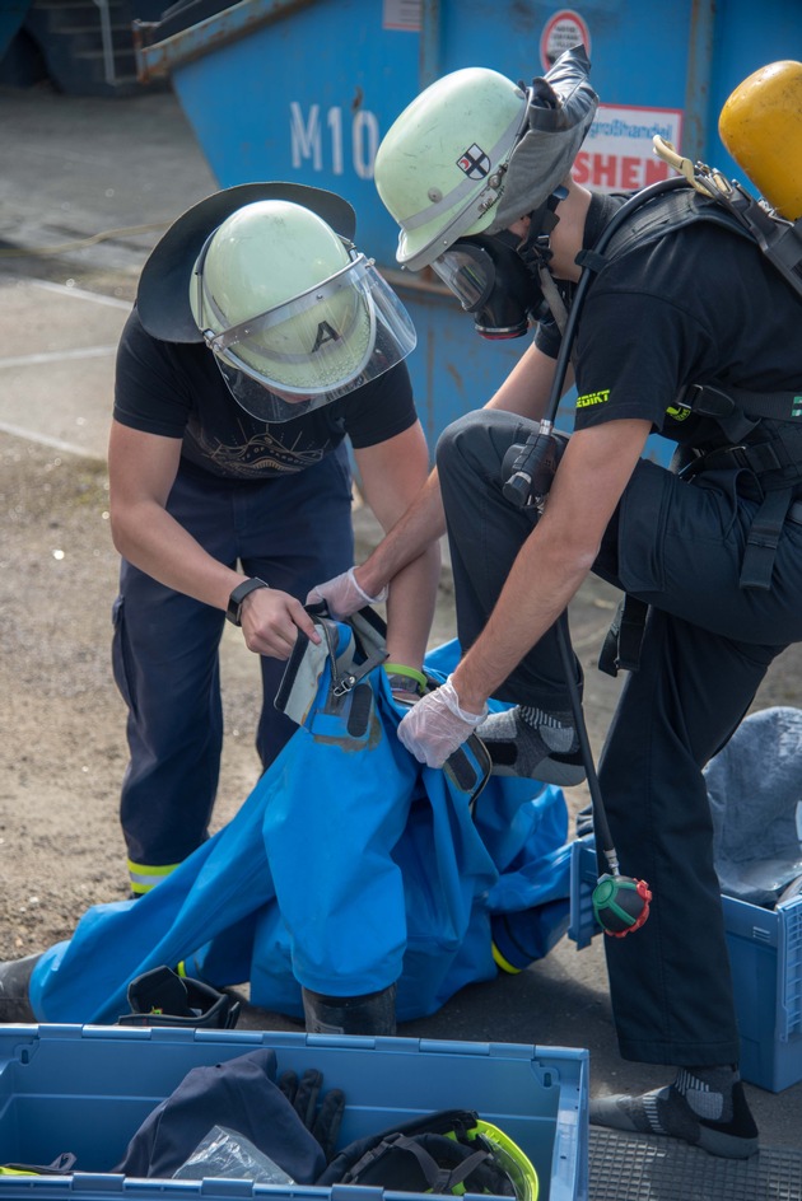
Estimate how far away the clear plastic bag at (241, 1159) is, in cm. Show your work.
Endpoints: (173, 1175), (294, 1181)
Physical size ≈ 16.2 cm
Size in the image = √((294 − 173)² + (1181 − 1175)²) = 121 px
Focal length ≈ 2780 px
Depth = focal length × physical size ÷ size in the image = 2780 × 16.2 ÷ 121 = 372.2 cm
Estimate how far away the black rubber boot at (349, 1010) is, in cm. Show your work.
Endpoints: (303, 1013), (395, 1011)
Physical size ≈ 15.7 cm
Size in the image = √((395 − 303)² + (1013 − 1011)²) = 92 px
Depth = focal length × physical size ÷ size in the image = 2780 × 15.7 ÷ 92 = 474.4 cm
